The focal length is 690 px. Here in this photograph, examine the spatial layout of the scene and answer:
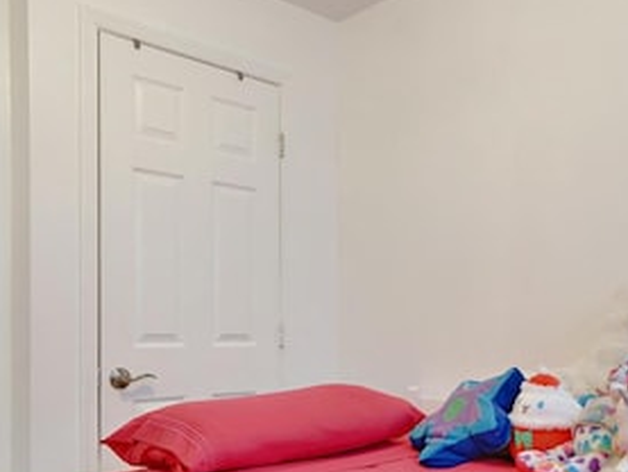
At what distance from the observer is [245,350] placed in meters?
2.63

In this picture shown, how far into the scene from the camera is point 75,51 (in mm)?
2403

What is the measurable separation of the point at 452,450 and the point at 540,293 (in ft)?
2.41

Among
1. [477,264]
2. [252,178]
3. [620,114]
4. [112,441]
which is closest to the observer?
[112,441]

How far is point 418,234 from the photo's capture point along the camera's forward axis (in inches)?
101

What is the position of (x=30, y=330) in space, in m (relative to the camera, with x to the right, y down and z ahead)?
(-0.83, 0.30, 2.19)

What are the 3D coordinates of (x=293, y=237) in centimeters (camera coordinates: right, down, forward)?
(-7, 2, 282)

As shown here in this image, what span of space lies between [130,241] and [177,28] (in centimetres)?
78

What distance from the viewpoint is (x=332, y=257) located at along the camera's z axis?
2.92 metres

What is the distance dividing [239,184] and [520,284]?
113 cm

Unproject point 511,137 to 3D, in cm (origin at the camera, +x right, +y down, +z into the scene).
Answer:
(65, -31, 226)

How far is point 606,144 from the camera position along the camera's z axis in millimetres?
1986

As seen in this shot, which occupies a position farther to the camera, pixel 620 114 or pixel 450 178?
pixel 450 178

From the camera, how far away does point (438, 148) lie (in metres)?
2.52

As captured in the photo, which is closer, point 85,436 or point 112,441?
point 112,441

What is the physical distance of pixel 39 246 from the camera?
2.24m

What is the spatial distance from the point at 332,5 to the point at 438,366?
1.51 metres

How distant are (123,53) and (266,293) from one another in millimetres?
934

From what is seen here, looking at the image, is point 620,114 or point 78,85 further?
point 78,85

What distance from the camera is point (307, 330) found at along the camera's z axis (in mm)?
2802

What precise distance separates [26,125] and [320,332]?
125cm

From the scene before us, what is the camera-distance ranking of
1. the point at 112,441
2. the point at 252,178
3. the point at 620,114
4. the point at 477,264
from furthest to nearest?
1. the point at 252,178
2. the point at 477,264
3. the point at 620,114
4. the point at 112,441

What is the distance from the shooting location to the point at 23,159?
2316 millimetres
